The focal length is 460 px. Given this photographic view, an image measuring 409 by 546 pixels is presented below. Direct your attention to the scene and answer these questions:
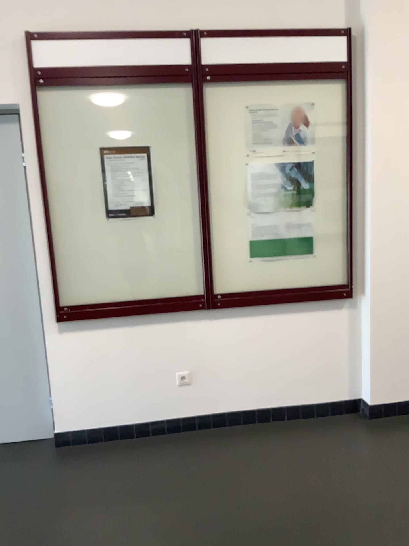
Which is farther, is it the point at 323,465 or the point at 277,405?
the point at 277,405

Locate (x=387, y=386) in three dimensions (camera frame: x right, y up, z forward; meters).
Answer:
(1.18, -0.74, 2.98)

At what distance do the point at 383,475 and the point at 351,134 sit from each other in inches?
75.9

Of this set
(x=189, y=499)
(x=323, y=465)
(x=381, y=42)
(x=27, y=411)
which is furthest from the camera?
(x=27, y=411)

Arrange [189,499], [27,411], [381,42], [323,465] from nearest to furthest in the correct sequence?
[189,499], [323,465], [381,42], [27,411]

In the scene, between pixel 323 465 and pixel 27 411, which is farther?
pixel 27 411

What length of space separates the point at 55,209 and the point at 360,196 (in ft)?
5.98

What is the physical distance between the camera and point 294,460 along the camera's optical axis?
2543 millimetres

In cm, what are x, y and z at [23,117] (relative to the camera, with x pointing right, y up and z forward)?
(-100, 85, 253)

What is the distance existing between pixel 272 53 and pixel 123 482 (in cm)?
252

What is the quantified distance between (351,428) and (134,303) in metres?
1.55

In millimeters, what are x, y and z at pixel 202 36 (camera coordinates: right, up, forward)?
(-17, 1326, 2590)

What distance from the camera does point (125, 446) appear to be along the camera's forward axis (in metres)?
2.78

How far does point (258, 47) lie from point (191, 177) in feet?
2.71

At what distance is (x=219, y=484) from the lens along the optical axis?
2.37 metres

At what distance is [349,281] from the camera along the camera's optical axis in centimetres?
292

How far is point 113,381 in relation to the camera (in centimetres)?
284

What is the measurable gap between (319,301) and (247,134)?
1.13 metres

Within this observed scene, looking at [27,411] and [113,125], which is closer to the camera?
[113,125]

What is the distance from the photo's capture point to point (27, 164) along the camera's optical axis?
8.44 ft

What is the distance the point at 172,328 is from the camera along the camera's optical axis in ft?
9.35

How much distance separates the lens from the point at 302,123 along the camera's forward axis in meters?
2.73

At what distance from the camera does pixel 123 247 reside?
8.91ft
